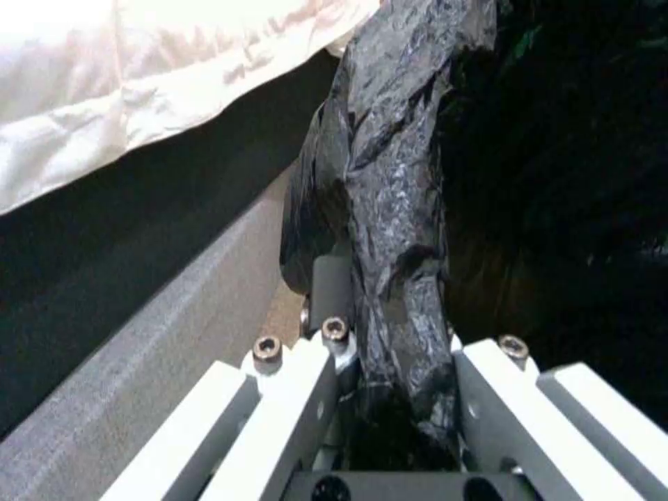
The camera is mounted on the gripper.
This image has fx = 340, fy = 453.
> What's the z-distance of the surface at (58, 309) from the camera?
9.9 inches
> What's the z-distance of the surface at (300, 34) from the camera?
17.2 inches
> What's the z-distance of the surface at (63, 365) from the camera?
10.4 inches
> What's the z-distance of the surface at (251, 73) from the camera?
14.9 inches
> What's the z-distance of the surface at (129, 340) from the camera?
12.1 inches
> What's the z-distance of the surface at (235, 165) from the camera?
16.8 inches
